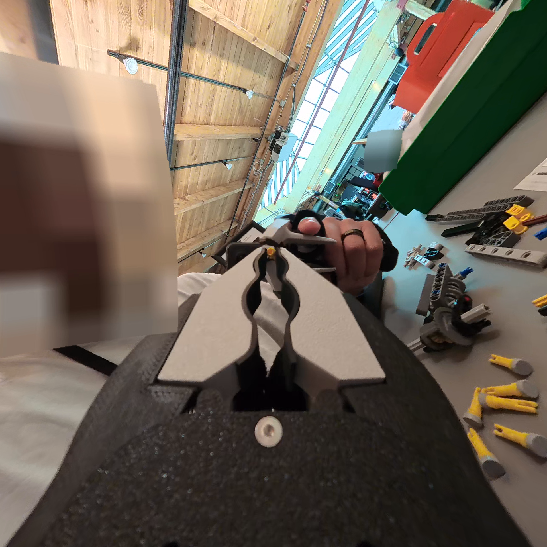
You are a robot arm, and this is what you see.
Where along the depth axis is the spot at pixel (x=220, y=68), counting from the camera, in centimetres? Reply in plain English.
From where the picture was taken, the spot at pixel (x=220, y=68) is about 327 centimetres away.

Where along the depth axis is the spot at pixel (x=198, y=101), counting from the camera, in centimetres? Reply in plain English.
From where the picture was taken, the spot at pixel (x=198, y=101) is about 330 centimetres away.

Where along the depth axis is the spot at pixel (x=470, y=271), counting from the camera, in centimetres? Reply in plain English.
From where the picture was taken, the spot at pixel (x=470, y=271) is about 20 centimetres away.

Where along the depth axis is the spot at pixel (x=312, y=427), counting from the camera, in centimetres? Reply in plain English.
From where the picture was taken, the spot at pixel (x=312, y=427) is about 5 centimetres away.

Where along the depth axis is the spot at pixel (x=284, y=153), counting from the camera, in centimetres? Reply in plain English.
From where the picture was taken, the spot at pixel (x=284, y=153) is about 490 centimetres away.

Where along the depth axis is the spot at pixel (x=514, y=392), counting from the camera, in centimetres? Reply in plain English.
From where the picture was taken, the spot at pixel (x=514, y=392) is about 11 centimetres away.

